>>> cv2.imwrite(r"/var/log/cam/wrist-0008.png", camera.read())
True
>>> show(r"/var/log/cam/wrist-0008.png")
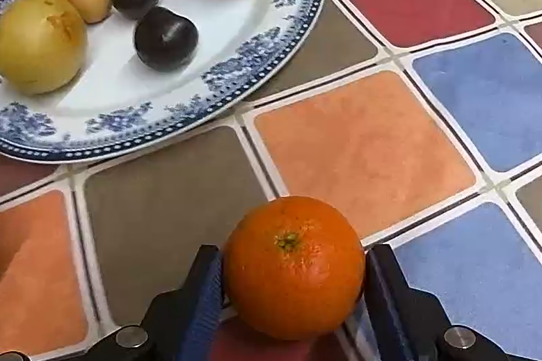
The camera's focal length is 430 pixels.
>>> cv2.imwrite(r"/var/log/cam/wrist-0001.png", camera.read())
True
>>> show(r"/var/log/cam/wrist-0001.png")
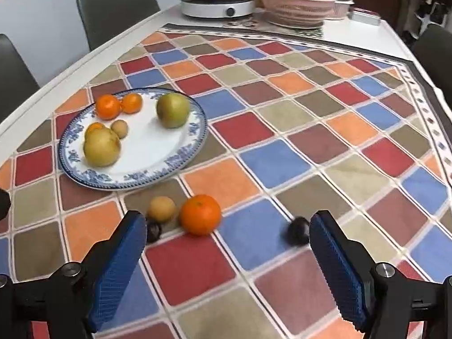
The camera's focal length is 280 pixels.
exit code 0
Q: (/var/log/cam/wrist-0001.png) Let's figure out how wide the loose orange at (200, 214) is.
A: ~3.9 cm
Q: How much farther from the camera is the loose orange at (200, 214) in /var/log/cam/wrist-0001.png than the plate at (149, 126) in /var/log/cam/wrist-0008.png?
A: 8.7 cm
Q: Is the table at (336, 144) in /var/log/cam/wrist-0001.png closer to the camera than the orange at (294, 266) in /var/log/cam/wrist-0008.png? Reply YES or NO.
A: NO
